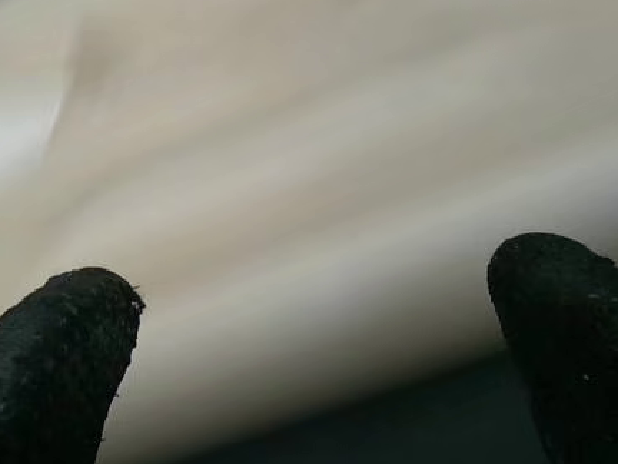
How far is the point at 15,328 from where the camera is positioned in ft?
0.231

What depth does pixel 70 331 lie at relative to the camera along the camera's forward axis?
0.241 ft

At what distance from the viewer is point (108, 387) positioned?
0.086 metres

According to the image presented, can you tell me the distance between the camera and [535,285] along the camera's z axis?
83 millimetres

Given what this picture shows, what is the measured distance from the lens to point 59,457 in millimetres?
69

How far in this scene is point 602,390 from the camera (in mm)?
71

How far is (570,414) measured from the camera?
0.077 meters

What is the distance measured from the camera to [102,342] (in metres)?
0.082

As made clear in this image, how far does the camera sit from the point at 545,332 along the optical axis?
8.2 cm
